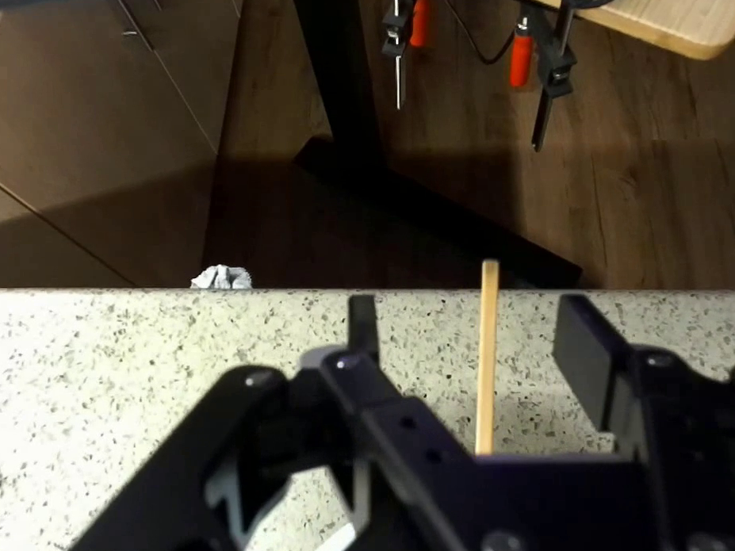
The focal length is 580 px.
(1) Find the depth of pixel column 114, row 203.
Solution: The distance from the camera to pixel column 114, row 203 is 0.88 meters.
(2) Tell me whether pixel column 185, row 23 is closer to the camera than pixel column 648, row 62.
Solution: Yep
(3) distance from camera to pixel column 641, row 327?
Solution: The picture puts pixel column 641, row 327 at a depth of 0.34 meters.
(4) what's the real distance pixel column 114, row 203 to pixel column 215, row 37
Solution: The distance separating pixel column 114, row 203 and pixel column 215, row 37 is roughly 0.60 meters.
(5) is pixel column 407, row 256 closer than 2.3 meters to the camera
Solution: Yep
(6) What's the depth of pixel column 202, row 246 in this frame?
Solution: The distance from the camera to pixel column 202, row 246 is 1.23 meters.
